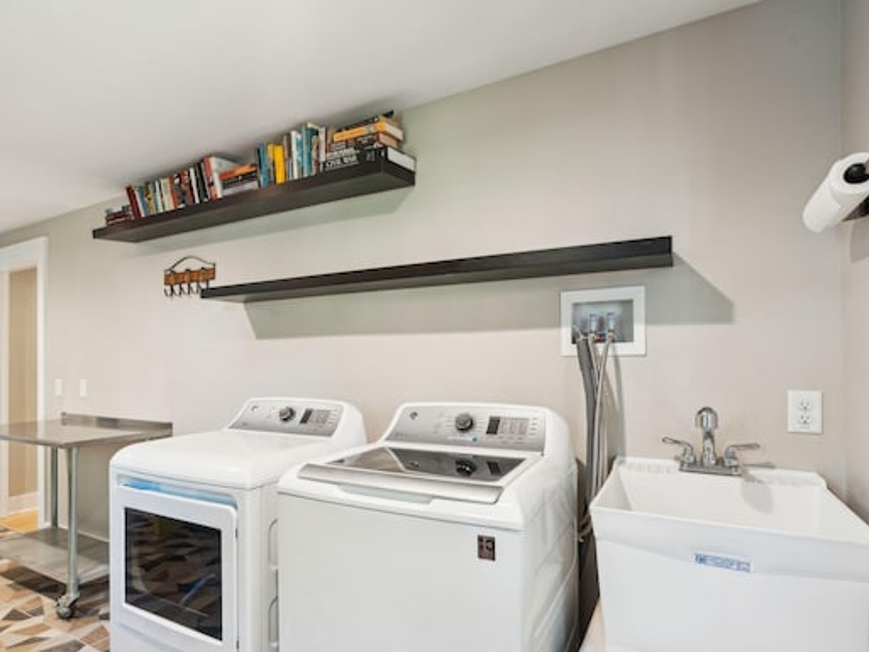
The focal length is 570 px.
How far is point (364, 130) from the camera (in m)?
2.162
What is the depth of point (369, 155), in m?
2.150
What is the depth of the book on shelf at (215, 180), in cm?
266.4
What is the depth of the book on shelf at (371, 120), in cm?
223.0
